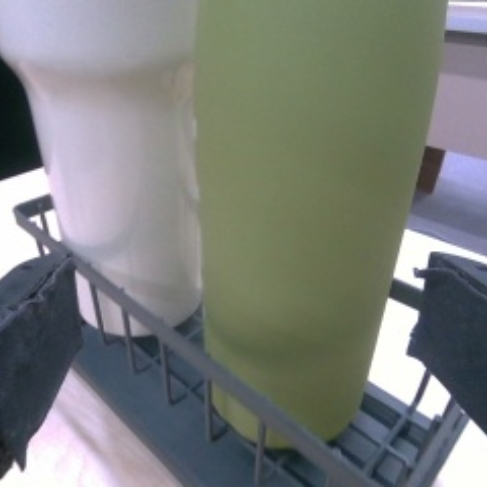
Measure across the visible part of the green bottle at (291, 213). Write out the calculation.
Physical size ≈ 6.1 cm
Edge pixels: (201, 208), (404, 221)
Size in the image = sqrt((404 - 201)^2 + (221 - 208)^2) = 203 px
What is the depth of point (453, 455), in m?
0.232
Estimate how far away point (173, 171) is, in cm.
19.4
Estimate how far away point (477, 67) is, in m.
1.295
